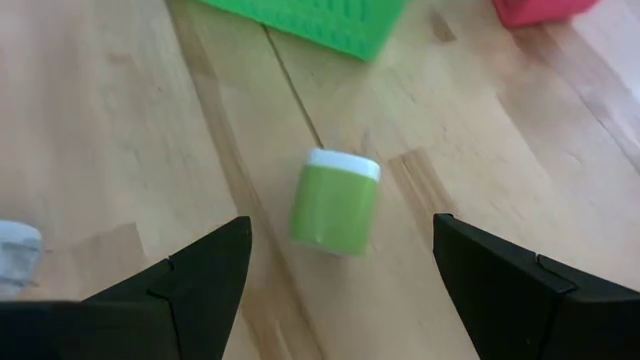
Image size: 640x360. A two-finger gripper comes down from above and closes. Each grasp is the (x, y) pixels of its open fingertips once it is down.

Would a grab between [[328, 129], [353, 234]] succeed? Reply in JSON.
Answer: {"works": false, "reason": "finger_hits_object"}

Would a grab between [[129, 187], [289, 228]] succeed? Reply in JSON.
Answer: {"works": false, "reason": "finger_hits_object"}

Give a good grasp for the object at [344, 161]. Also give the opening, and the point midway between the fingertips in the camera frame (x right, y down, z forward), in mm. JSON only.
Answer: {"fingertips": [[273, 196], [395, 223]], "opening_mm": 52, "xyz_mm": [6, 14, 136]}

